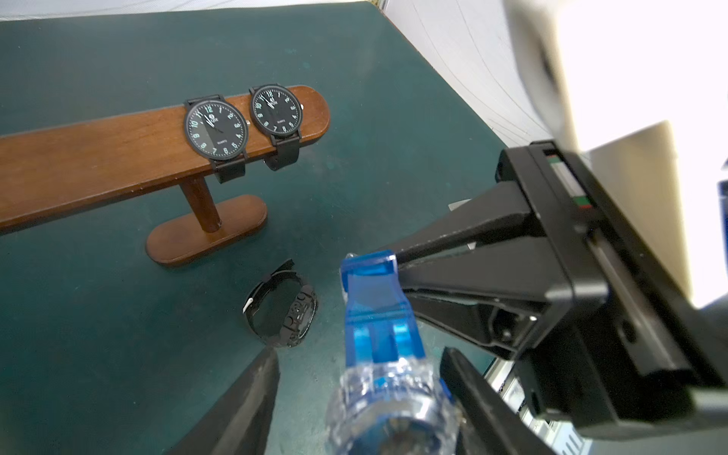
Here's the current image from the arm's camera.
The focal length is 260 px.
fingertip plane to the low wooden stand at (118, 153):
9.5 cm.
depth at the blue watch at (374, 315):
8.0 cm.
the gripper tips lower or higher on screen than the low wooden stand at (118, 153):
Lower.
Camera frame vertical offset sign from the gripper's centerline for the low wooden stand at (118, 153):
Up.
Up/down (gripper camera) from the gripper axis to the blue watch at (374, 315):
Up.
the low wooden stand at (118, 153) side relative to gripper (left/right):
Left.
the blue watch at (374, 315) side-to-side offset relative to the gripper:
Right 0.4 cm.
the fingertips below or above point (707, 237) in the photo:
Below.
